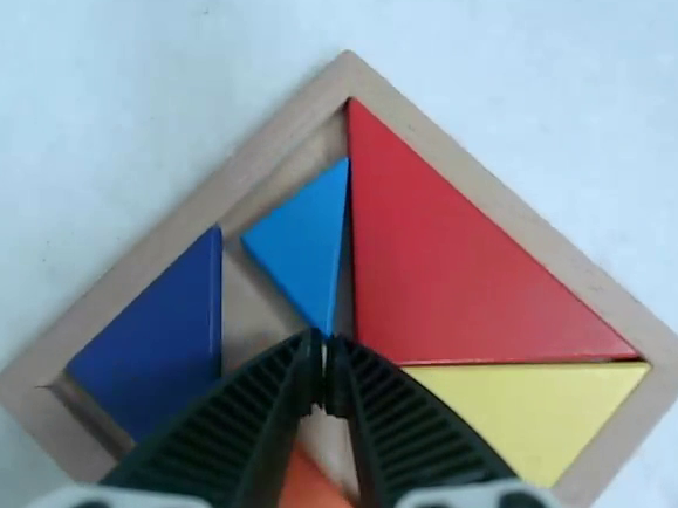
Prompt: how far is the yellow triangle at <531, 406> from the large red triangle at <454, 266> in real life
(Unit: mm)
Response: about 39 millimetres

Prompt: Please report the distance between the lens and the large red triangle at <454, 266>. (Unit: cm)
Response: about 13.3 centimetres

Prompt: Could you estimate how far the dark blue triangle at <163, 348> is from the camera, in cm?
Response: about 12.7 centimetres

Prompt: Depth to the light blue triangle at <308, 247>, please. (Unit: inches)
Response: about 5.2 inches

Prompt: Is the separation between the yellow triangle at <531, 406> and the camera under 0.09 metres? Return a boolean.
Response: false

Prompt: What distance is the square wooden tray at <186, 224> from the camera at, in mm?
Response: about 135 millimetres

